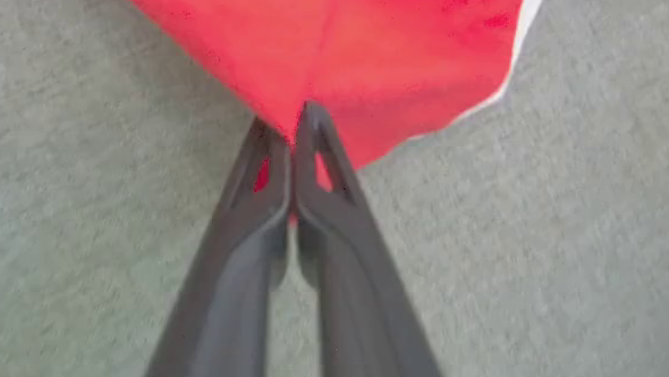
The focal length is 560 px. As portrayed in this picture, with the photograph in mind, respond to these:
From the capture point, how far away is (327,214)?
8.1cm

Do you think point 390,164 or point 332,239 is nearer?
point 332,239

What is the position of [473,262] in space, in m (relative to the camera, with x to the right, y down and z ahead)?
(0.040, 0.020, 0.172)

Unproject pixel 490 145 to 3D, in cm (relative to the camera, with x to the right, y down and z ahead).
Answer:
(4.6, -1.3, 17.0)

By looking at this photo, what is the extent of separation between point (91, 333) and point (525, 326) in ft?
0.404

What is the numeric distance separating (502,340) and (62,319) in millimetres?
123

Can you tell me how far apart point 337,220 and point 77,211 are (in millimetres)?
86

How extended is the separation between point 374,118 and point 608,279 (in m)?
0.099

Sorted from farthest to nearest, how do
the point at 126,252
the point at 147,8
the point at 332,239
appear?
the point at 126,252, the point at 147,8, the point at 332,239

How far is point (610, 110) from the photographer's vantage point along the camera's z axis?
18.3 centimetres

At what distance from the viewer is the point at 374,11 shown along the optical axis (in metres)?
0.147

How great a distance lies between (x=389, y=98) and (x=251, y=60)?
40mm

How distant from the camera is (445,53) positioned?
0.150 m

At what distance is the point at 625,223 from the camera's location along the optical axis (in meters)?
0.189

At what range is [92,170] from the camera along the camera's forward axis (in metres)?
0.137

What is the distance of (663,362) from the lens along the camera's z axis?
7.97 inches

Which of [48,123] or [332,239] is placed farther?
[48,123]

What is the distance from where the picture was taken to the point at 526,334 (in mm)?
181

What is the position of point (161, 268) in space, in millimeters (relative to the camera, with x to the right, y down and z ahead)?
(-45, 20, 145)

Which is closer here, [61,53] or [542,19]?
[61,53]

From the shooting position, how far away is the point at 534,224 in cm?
17.7

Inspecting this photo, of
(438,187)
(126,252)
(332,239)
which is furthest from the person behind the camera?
(438,187)

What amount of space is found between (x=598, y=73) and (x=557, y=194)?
41 mm
